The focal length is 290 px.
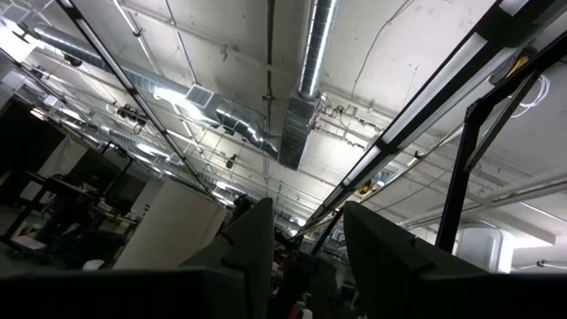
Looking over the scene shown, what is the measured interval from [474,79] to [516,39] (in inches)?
10.06

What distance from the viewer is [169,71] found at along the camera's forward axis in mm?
3742

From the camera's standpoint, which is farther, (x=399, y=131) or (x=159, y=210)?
(x=399, y=131)

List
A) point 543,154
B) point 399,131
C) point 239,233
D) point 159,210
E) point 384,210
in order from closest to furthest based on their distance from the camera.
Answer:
point 239,233 → point 159,210 → point 399,131 → point 543,154 → point 384,210

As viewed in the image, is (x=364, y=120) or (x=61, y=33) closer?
(x=364, y=120)

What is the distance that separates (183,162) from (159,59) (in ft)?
8.286

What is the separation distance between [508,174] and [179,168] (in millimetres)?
5329

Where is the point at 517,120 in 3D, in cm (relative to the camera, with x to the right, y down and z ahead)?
(184.5, -33.0, 225.8)

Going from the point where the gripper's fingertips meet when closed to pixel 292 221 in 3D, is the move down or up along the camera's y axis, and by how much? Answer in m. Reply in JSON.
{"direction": "down", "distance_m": 1.163}

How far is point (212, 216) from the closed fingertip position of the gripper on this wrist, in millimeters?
525

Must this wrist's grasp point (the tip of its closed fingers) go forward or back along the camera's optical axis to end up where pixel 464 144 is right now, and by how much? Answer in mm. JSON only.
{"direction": "forward", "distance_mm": 677}

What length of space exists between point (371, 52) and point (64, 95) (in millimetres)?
5719

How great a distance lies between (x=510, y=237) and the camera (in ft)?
11.573

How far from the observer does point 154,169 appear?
5714 millimetres

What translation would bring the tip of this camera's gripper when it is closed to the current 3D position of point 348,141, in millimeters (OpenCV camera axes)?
(690, -256, 3109)

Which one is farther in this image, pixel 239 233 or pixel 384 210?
pixel 384 210

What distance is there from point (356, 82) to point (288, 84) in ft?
2.485

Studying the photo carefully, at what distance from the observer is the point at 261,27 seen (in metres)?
2.532

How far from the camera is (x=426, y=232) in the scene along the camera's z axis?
429.0cm

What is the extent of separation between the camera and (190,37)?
3.035 m

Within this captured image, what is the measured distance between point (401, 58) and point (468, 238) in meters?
2.771

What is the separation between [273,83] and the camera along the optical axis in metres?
3.106

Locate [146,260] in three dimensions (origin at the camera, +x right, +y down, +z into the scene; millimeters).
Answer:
(-267, 188, 545)

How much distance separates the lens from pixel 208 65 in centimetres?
329.6

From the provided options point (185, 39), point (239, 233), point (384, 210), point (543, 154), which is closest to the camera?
point (239, 233)

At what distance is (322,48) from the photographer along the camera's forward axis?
2.132 m

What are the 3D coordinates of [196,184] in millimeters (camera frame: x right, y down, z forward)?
(-1884, 468, 6018)
